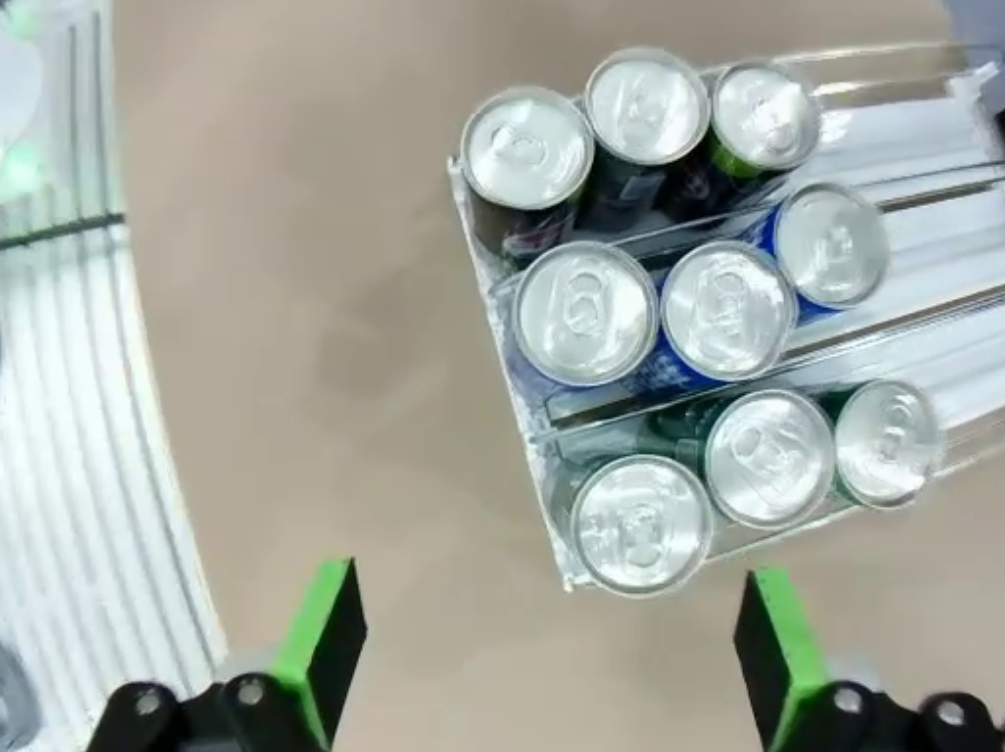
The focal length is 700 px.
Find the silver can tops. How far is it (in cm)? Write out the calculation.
Location: (725, 310)
Edge pixels: (692, 253), (762, 370)
Size in pixels = √((762 - 692)² + (370 - 253)²) = 136 px
True size ≈ 5.0 cm
Distance from the camera = focal length · true size / size in pixels = 700 · 5.0 / 136 = 25.7 cm
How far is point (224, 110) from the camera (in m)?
0.39
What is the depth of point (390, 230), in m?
0.39
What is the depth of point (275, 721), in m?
0.09
